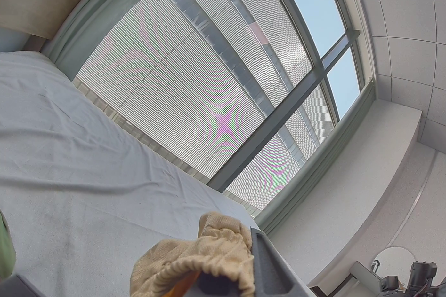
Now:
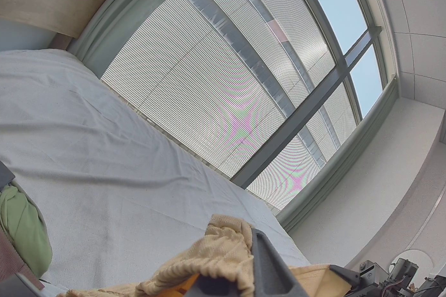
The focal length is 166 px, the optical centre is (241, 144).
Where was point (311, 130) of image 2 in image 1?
[291, 132]
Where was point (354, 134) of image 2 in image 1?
[331, 134]
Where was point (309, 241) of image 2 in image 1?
[290, 242]
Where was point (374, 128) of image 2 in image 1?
[351, 129]
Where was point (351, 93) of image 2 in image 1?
[328, 95]
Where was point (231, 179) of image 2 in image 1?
[208, 182]
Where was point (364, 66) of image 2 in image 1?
[341, 68]
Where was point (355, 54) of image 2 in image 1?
[332, 57]
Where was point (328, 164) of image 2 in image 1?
[306, 164]
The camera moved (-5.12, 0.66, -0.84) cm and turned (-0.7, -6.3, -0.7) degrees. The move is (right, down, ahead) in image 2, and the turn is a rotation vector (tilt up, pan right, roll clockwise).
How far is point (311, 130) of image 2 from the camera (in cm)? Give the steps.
In image 1: (291, 132)
Lens distortion: small
Without the rotation = (291, 132) rotated by (0.7, 6.3, 0.7) degrees = (312, 130)
Shift in x = 312 - 311 = 1 px, too small to triangulate
Estimated depth ≈ 162.1 cm
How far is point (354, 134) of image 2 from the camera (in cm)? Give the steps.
In image 1: (331, 134)
Lens distortion: too large to triangulate
Estimated depth ≈ 180.7 cm
